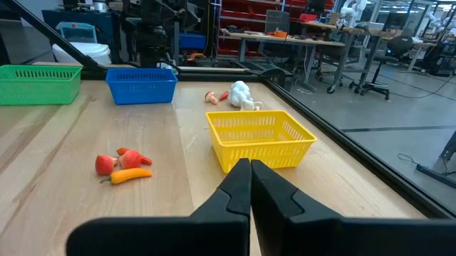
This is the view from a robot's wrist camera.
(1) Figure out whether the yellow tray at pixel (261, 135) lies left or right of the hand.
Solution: right
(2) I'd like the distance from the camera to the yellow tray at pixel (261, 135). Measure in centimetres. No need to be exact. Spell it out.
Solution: forty-three centimetres
